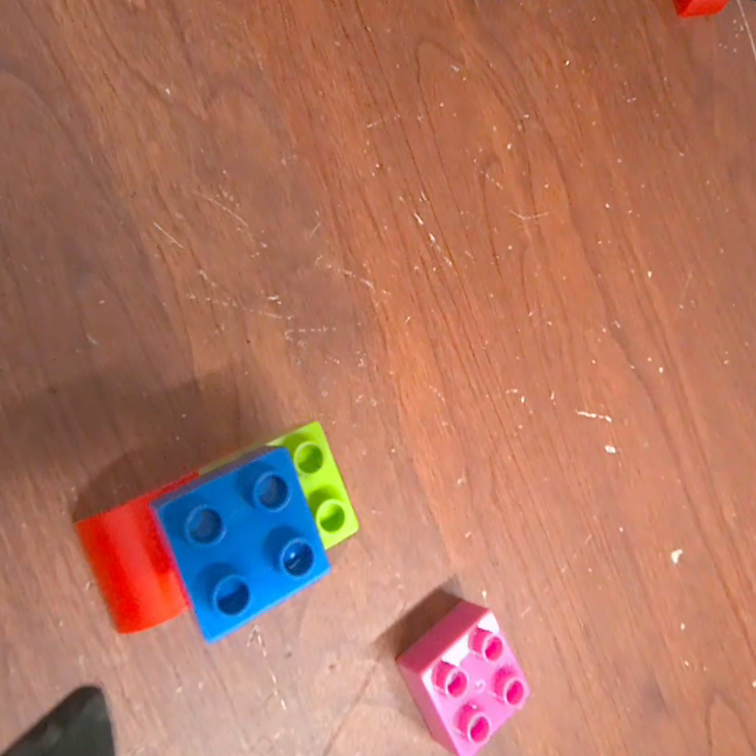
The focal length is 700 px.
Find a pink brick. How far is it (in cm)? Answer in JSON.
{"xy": [466, 678], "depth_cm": 22.4}
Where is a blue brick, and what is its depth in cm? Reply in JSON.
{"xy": [242, 543], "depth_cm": 16.2}
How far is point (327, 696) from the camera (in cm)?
22.4
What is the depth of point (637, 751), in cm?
28.0
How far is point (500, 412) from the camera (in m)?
0.272
